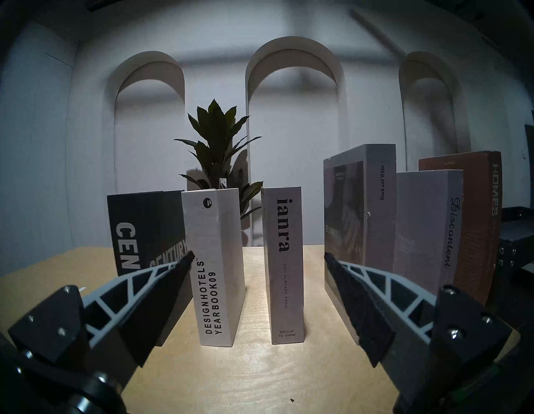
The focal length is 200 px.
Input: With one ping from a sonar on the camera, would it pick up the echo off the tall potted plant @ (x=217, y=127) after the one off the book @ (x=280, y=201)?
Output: yes
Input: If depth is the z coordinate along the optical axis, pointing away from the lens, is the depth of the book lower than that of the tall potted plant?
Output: yes
